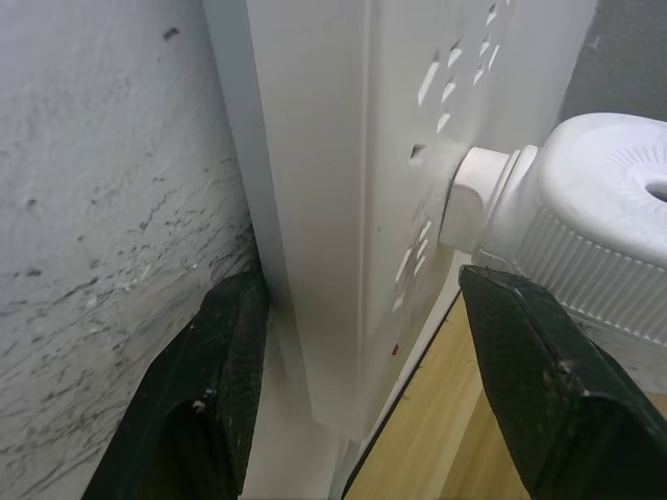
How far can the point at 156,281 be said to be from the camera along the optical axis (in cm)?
7.8

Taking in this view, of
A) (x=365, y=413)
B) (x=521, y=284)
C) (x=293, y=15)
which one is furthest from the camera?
(x=365, y=413)

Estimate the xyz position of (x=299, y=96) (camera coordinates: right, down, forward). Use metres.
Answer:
(-0.005, -0.021, 0.057)

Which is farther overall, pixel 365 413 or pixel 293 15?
pixel 365 413

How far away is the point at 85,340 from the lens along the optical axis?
6.9 cm

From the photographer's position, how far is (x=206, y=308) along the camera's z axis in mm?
75

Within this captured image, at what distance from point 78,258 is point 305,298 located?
0.041 meters

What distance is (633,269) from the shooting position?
0.255 ft

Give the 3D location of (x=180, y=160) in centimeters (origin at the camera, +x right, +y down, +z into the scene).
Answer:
(-2.7, -1.5, 7.2)

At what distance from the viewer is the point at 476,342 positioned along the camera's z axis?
90mm

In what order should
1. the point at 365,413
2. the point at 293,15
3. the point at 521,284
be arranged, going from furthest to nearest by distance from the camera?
the point at 365,413
the point at 521,284
the point at 293,15

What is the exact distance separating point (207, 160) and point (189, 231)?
0.59 inches

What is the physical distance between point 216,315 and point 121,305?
1.8cm

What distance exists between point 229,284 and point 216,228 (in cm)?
1.4

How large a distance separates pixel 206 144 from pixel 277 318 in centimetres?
4.1

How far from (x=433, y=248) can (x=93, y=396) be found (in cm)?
8.8

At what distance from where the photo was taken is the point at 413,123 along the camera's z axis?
2.82 inches

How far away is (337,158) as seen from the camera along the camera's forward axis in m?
0.060

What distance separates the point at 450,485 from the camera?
28.9 centimetres

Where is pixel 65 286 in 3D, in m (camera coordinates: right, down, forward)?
(-0.041, 0.006, 0.062)

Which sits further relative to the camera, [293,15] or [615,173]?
[615,173]

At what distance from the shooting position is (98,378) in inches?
2.90
